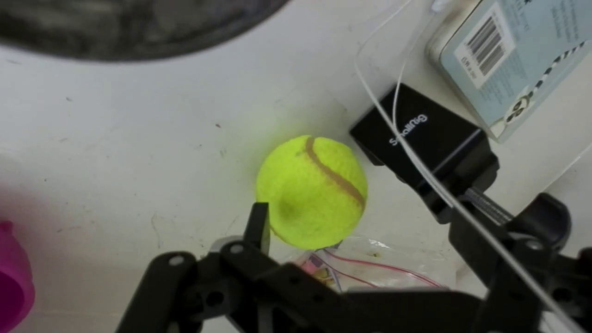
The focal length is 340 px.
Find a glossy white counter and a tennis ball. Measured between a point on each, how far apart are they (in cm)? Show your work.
Glossy white counter: at (162, 120), depth ≈ 15.7 cm
Tennis ball: at (311, 192), depth ≈ 16.5 cm
Difference across the image ≈ 7.7 cm
Depth difference = 16.5 - 15.7 = 0.8 cm
Distance = √(difference across the image² + depth difference²) = √(7.7² + 0.8²) = 7.7 cm
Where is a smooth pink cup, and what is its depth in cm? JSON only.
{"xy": [14, 263], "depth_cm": 13.2}
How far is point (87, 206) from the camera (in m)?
0.165
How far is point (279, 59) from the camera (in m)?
0.167
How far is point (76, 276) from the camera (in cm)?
18.6
